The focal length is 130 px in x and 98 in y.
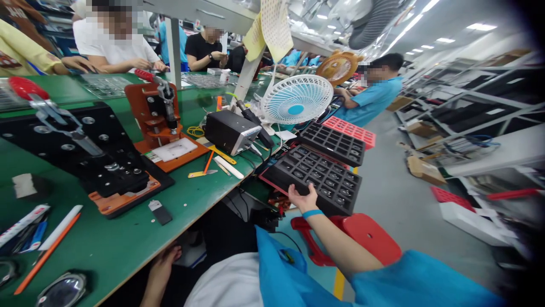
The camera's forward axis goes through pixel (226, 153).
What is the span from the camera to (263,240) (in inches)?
16.34

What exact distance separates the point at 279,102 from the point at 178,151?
38.8cm

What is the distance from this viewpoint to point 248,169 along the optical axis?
1.431 ft

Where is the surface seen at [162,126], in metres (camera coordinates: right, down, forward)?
(-0.164, -0.092, 0.343)

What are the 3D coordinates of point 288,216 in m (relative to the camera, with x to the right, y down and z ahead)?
(0.519, 0.696, 1.104)

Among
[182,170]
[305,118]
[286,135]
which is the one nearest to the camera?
[182,170]

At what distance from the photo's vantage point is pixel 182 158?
1.315 ft

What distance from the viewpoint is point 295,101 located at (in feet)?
1.383

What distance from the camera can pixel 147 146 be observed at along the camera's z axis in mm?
394

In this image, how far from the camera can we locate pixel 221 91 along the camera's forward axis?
1.110 meters

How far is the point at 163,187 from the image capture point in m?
0.333

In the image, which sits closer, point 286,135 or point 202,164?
point 202,164

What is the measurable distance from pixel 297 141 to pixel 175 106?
0.770 meters

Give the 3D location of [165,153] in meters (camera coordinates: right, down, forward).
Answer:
(-0.179, 0.003, 0.394)

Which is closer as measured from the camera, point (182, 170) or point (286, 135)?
point (182, 170)

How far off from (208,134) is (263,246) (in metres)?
0.488

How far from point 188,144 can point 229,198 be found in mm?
878

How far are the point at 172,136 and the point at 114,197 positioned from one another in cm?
21.9

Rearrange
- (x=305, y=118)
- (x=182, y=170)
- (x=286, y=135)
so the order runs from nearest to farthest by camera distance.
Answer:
(x=182, y=170) < (x=305, y=118) < (x=286, y=135)

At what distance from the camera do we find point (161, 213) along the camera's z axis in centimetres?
29.1

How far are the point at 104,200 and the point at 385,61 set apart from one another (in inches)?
83.84

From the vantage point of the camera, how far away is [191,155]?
1.370 ft
